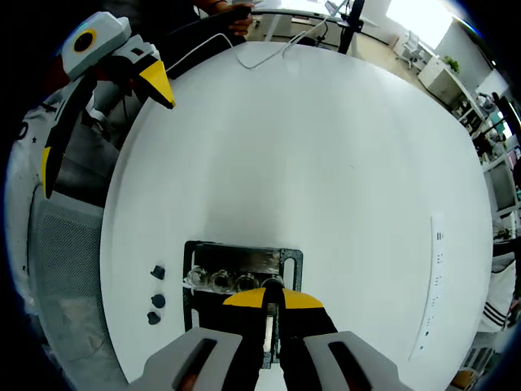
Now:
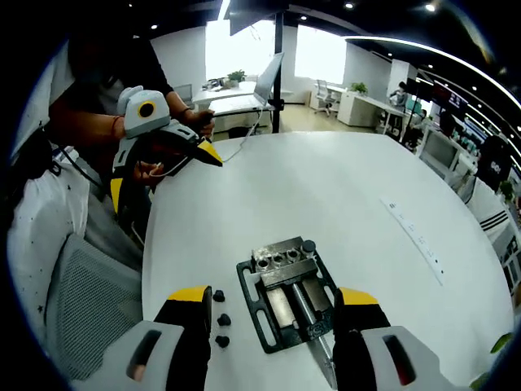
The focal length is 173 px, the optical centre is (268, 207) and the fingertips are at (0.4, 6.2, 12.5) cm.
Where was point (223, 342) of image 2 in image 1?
[153, 319]
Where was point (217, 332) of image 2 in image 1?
[151, 308]
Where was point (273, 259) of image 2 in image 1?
[214, 280]
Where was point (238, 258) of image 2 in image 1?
[193, 233]
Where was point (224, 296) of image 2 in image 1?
[164, 275]
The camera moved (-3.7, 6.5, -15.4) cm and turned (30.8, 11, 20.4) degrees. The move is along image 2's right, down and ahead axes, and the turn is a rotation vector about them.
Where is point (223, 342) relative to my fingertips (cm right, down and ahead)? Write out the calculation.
Same point in image 1: (153, 319)
Lens distortion: too large to triangulate
Depth: about 17.1 cm
Right of the camera: about -6.0 cm
Down from the camera: about 17.9 cm
From the fingertips = (right, down, depth) - fingertips = (-6.0, 17.9, 17.1) - (0.4, 6.2, 12.5) = (-6.4, 11.7, 4.6) cm
If I closed now, would that point be between the fingertips? no
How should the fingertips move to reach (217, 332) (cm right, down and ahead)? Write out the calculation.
Same point in image 1: (151, 308)
Lens distortion: too large to triangulate
Depth: about 18.9 cm
Right of the camera: about -7.2 cm
Down from the camera: about 17.7 cm
From the fingertips = (right, down, depth) - fingertips = (-7.2, 17.7, 18.9) - (0.4, 6.2, 12.5) = (-7.6, 11.5, 6.4) cm
If I closed now, would that point be between the fingertips? no
